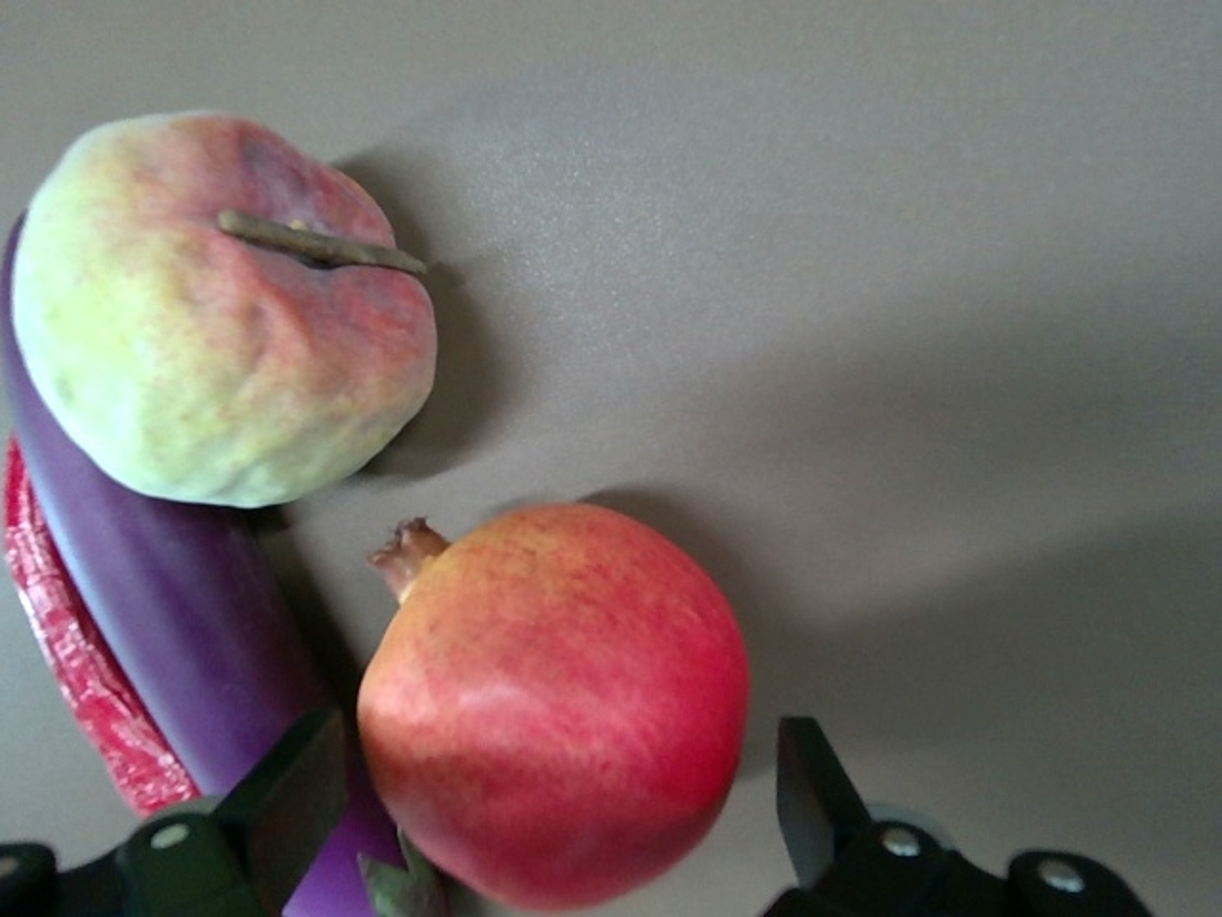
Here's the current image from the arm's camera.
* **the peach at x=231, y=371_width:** 7.5 centimeters
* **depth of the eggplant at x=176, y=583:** 17.1 centimeters
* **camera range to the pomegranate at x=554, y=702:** 12.0 centimeters
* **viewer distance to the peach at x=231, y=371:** 12.5 centimeters
